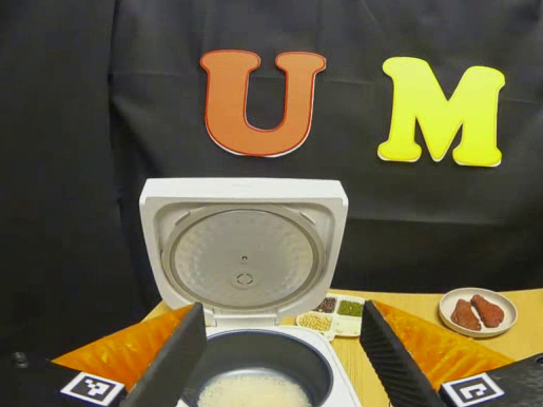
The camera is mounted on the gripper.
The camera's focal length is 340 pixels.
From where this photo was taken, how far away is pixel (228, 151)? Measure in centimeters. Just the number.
83.3
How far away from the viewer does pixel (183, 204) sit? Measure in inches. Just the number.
13.5
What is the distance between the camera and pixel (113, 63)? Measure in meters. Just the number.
0.768
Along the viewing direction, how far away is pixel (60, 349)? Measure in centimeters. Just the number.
71.3
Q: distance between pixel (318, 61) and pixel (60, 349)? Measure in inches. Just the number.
43.6
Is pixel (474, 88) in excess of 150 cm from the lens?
no
